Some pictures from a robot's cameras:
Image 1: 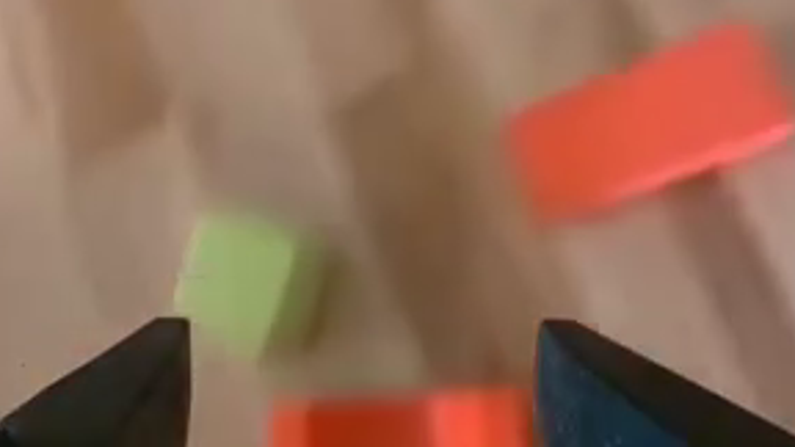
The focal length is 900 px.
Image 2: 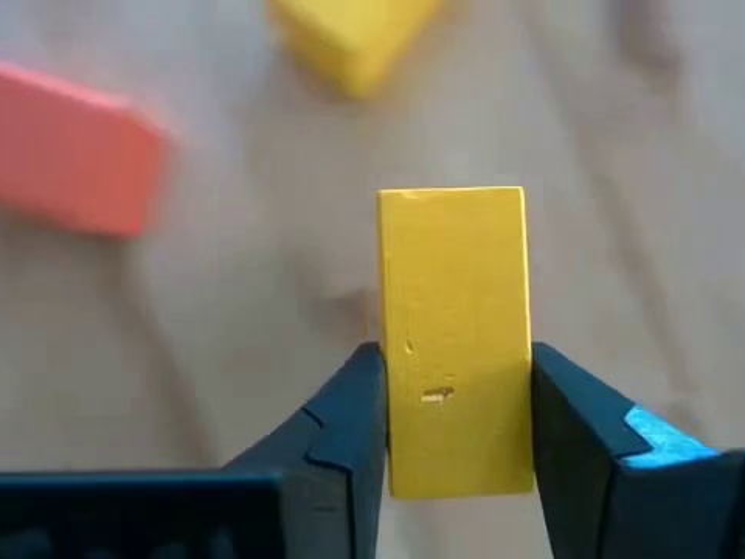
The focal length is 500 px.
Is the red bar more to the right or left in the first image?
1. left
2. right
2.

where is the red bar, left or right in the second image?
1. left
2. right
1.

